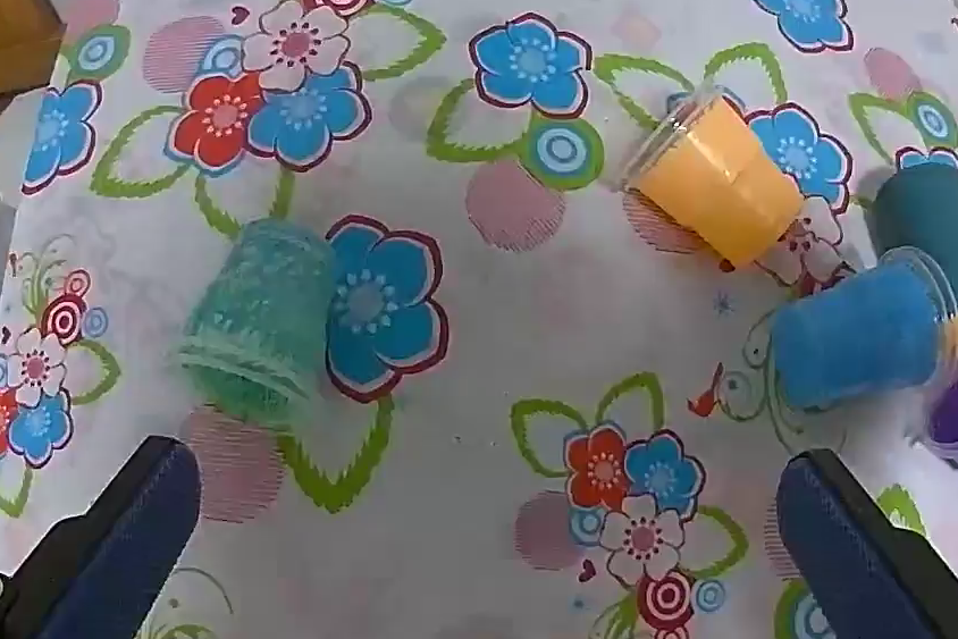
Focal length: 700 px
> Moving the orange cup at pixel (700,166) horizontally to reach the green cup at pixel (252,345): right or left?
left
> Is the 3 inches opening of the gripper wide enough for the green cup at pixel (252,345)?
yes
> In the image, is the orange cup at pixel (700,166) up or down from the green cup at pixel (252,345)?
up
